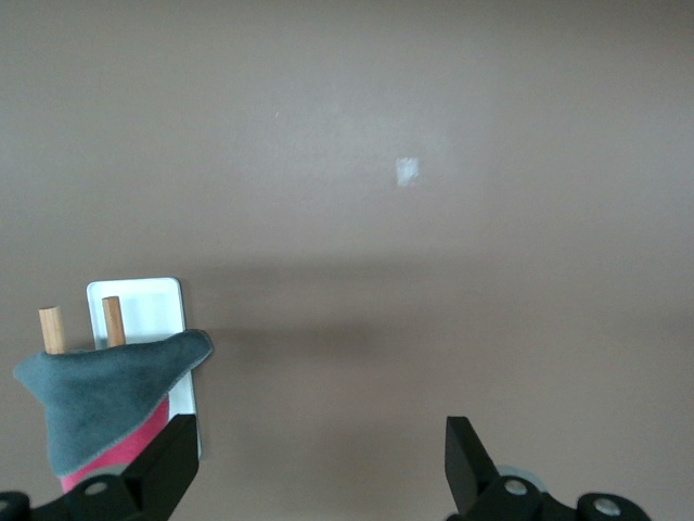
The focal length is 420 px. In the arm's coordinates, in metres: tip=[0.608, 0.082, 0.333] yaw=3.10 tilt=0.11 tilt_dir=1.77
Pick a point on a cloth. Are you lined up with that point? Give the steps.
Cloth: pixel (104, 395)
Going straight down, the gripper lands at: (333, 259)
Error right in the picture ~ -0.218 m
Error up in the picture ~ -0.100 m
Picture right, in the arm's axes = (cos(yaw), sin(yaw)) = (cos(3.10), sin(3.10)) = (-0.999, 0.042)
Picture up, in the arm's axes = (-sin(yaw), cos(yaw)) = (-0.042, -0.999)
Move = error right * picture right + error up * picture up = -0.218 * (-0.999, 0.042) + (-0.100) * (-0.042, -0.999) = (0.222, 0.091) m
New position = tip + move = (0.608, 0.082) + (0.222, 0.091) = (0.830, 0.173) m
Distance to move = sqrt(0.222**2 + 0.091**2) = 0.240 m
Lined up (within 0.02 m)? 0.240 >= 0.02, so no
